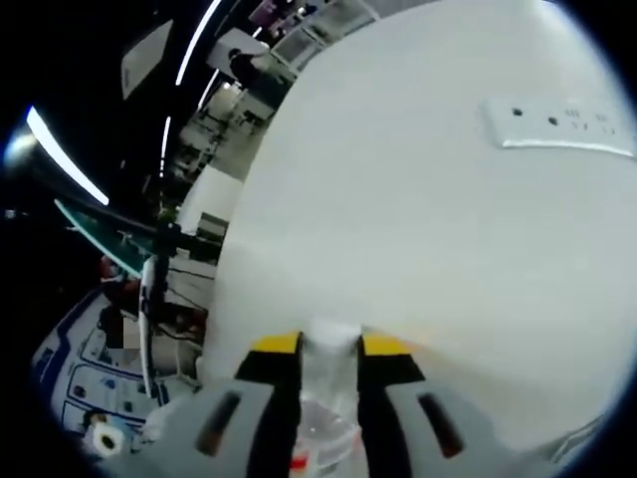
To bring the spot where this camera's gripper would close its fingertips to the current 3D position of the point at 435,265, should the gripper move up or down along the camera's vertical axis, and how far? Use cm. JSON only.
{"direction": "up", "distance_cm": 4.0}

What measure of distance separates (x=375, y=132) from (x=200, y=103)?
5470 mm

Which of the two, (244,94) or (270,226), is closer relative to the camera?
(270,226)

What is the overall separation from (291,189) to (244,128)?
4.60 metres

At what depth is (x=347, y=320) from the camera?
15.1cm

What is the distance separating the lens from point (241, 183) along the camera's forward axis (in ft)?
5.49

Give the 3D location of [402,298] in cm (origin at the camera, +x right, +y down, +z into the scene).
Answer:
(4.9, 3.7, 12.7)

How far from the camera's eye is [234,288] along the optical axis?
30.5cm

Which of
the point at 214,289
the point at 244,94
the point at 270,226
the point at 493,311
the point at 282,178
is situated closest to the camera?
the point at 493,311

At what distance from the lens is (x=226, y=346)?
276mm

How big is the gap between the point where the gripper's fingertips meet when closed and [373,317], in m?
0.02

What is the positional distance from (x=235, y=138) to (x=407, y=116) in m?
4.96

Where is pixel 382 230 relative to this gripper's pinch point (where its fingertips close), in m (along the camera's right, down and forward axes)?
(0.030, -0.064, 0.027)

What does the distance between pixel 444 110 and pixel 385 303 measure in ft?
0.57

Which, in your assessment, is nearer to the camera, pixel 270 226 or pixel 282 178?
pixel 270 226

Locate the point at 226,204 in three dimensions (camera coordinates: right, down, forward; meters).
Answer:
(-0.852, -0.309, 1.591)

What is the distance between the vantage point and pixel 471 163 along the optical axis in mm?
115

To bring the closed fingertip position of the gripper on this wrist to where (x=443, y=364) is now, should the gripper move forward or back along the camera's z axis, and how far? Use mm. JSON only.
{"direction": "back", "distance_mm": 35}

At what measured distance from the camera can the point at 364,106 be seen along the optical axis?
221mm

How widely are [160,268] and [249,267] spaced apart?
20.6 centimetres

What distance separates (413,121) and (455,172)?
7.4cm

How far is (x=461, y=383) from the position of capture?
0.08 m

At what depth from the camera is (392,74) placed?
0.669 ft

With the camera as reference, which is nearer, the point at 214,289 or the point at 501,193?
the point at 501,193

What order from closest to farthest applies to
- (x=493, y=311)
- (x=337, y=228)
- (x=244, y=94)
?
1. (x=493, y=311)
2. (x=337, y=228)
3. (x=244, y=94)

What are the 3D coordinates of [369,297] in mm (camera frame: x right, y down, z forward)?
(30, 40, 144)

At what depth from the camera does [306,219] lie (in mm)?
225
